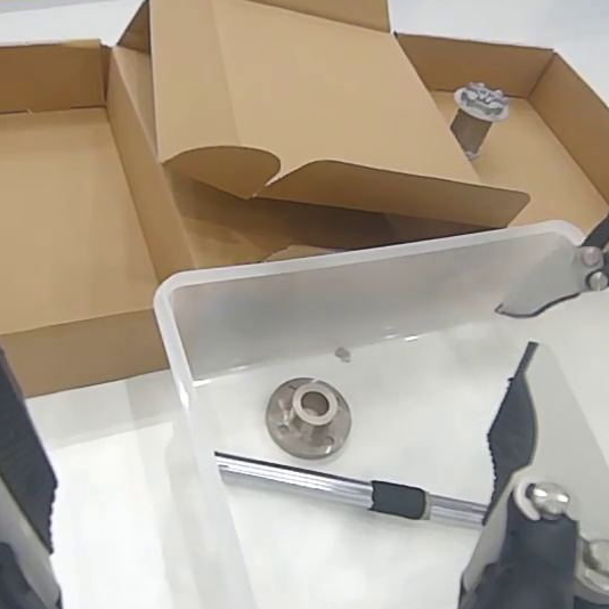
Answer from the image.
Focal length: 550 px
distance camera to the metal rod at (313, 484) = 33.6 cm
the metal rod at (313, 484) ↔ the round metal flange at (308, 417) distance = 4.1 cm
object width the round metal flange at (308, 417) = 5.6 cm
